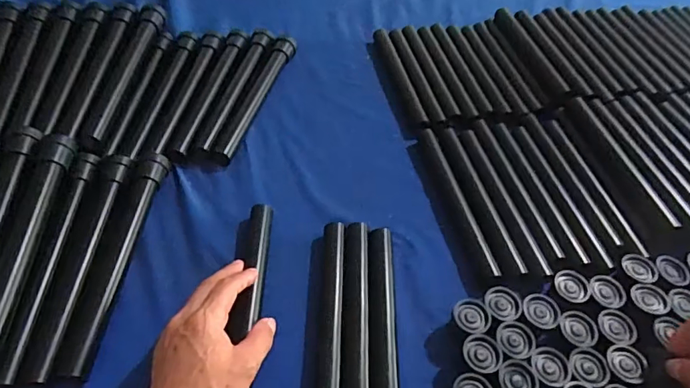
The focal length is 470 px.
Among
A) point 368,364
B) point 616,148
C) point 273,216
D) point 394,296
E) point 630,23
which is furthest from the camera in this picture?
point 630,23

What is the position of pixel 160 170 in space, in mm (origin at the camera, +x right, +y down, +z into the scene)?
(-209, -26, 531)

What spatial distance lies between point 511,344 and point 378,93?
0.391 metres

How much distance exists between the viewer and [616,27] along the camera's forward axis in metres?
0.760

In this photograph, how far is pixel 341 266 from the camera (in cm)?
47.9

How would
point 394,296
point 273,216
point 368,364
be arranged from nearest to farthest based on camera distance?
point 368,364 < point 394,296 < point 273,216

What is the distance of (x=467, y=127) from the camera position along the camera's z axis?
625 mm

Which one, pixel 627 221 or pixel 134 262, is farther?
pixel 627 221

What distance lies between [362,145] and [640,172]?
1.122 feet

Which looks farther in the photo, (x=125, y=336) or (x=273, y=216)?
(x=273, y=216)

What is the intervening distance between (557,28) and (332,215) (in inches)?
19.71

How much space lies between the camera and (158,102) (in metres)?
0.601

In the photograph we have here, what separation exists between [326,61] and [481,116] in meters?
0.243

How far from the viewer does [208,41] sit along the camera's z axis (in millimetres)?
671

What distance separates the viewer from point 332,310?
0.448 metres

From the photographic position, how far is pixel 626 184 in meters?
0.564

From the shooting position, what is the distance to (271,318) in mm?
432

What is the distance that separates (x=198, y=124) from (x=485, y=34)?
47.2 cm

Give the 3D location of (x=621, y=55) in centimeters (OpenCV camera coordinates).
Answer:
(42.1, -21.1, 71.4)

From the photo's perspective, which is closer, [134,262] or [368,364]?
[368,364]

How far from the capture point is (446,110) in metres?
0.639

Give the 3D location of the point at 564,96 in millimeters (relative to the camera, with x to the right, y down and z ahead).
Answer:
(306, -136, 653)

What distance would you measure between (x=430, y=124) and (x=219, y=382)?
40.7cm
